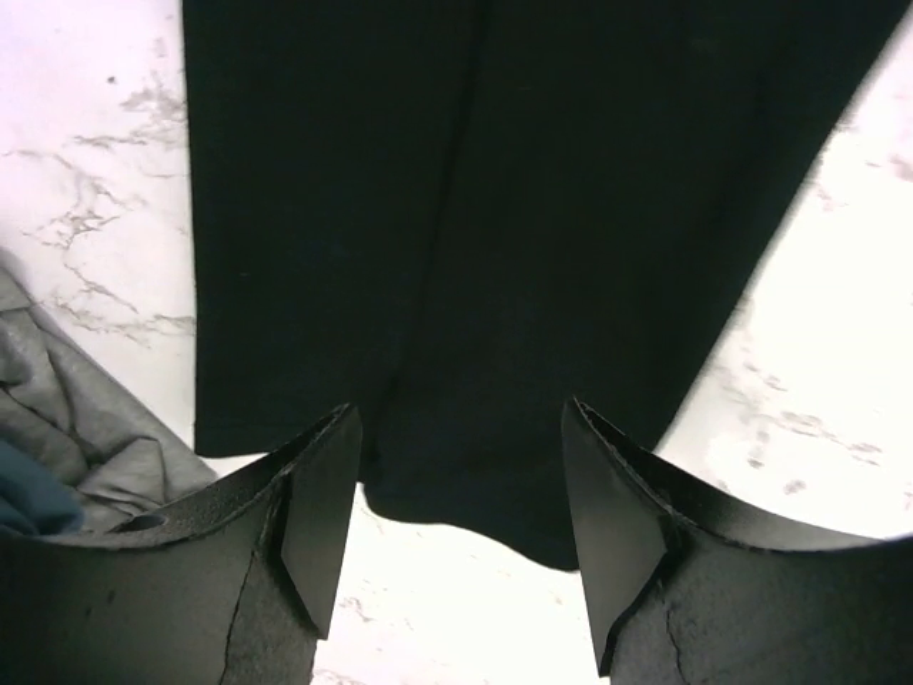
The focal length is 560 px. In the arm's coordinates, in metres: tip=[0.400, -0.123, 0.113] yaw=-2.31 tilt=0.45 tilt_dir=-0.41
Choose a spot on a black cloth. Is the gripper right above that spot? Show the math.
Black cloth: at (477, 213)
Spot straight below the gripper: (497, 285)
Error right in the picture ≈ -0.008 m
Error up in the picture ≈ 0.032 m
Picture right, in the arm's axes = (cos(yaw), sin(yaw)) = (cos(-2.31), sin(-2.31)) = (-0.674, -0.739)
Picture up, in the arm's axes = (-sin(yaw), cos(yaw)) = (0.739, -0.674)
Move = error right * picture right + error up * picture up = -0.008 * (-0.674, -0.739) + 0.032 * (0.739, -0.674) = (0.029, -0.016) m
New position = tip + move = (0.400, -0.123) + (0.029, -0.016) = (0.429, -0.139) m
Length of the move = sqrt(0.029^2 + (-0.016)^2) = 0.033 m
Lined up (within 0.02 m)? 0.033 >= 0.02, so no
